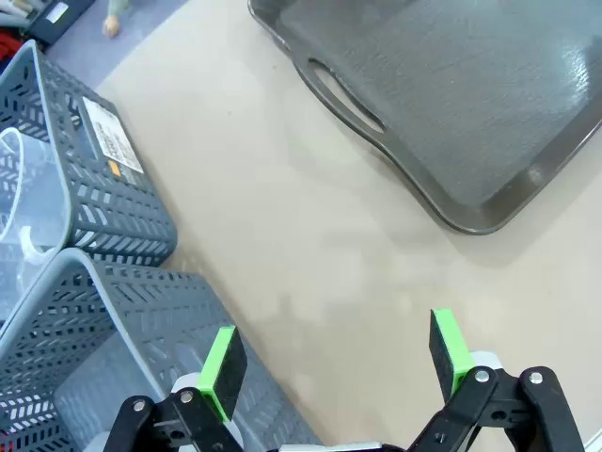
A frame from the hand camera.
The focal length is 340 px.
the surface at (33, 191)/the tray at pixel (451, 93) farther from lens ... The tray at pixel (451, 93)
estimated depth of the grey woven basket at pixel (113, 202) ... 21 centimetres
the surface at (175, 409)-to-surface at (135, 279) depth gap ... 9 centimetres
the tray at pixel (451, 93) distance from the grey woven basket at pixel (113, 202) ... 26 centimetres
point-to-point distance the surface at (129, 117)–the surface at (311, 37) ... 20 centimetres
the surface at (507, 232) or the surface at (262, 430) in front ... The surface at (262, 430)
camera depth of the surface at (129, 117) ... 31 centimetres
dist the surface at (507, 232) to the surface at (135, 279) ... 25 centimetres
